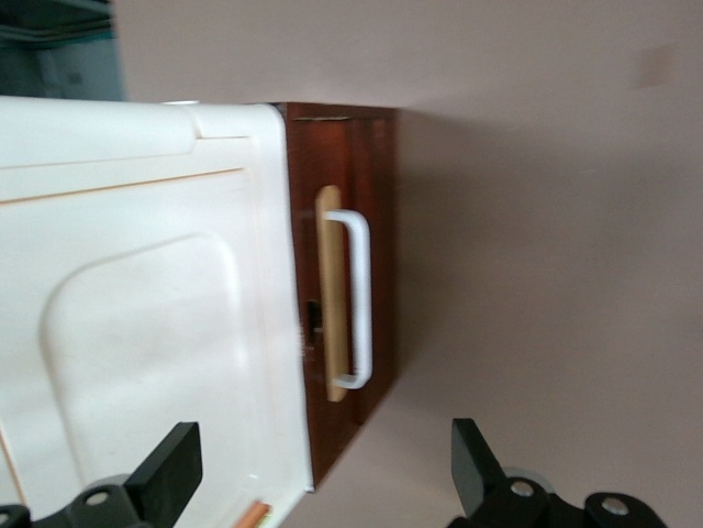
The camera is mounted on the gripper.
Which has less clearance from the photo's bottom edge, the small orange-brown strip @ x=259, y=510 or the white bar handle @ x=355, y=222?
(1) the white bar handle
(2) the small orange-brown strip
2
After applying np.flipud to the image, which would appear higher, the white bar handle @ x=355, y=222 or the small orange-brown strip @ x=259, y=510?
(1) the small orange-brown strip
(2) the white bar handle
1
